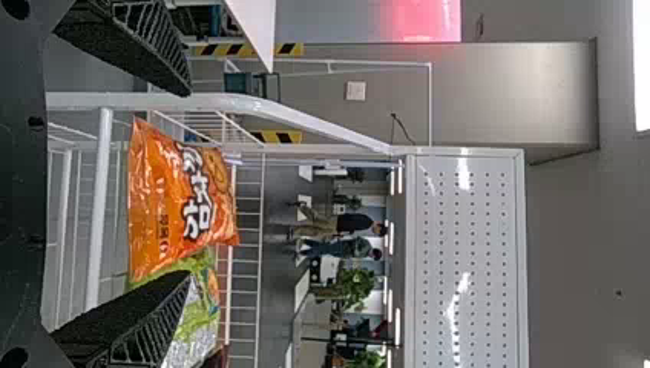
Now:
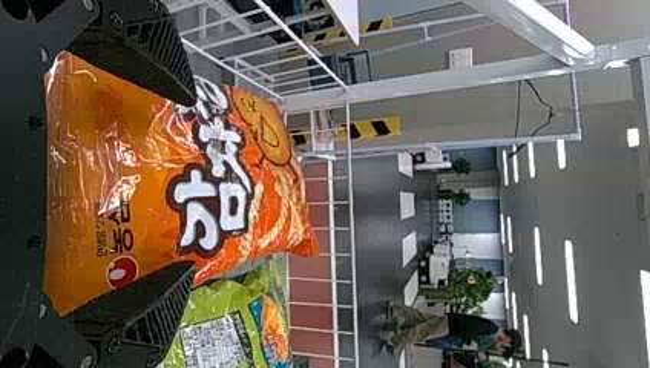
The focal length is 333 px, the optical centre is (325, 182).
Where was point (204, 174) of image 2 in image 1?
[194, 201]
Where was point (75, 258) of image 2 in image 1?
[149, 239]
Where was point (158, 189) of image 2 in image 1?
[178, 210]
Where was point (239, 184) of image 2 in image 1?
[207, 205]
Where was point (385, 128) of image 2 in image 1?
[288, 139]
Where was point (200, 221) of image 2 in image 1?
[191, 224]
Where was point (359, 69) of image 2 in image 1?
[270, 87]
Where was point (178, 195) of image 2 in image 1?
[184, 212]
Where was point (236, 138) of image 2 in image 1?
[206, 180]
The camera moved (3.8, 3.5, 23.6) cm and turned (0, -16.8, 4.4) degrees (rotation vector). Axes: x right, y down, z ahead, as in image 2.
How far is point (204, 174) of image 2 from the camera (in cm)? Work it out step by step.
In image 1: (194, 201)
Lens distortion: small
With the camera's turn undone = (194, 201) rotated by (0, 16.8, -4.4) degrees = (299, 205)
Shift in x = 299 - 204 = 95 px
Pixels from centre = 299 - 325 = -26 px
Depth = (focal length × move right - pixels from centre × move ahead) / shift = (333 × 3.8 - (-26) × 23.6) / 95 = (1265.4 - (-613.6)) / 95 = 1879 / 95 = 19.8 cm
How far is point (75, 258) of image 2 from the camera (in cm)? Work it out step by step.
In image 1: (149, 239)
Lens distortion: small
With the camera's turn undone = (149, 239) rotated by (0, 16.8, -4.4) degrees = (264, 242)
Shift in x = 264 - 75 = 189 px
Pixels from centre = 264 - 325 = -61 px
Depth = (focal length × move right - pixels from centre × move ahead) / shift = (333 × 3.8 - (-61) × 23.6) / 189 = (1265.4 - (-1439.6)) / 189 = 2705 / 189 = 14.3 cm
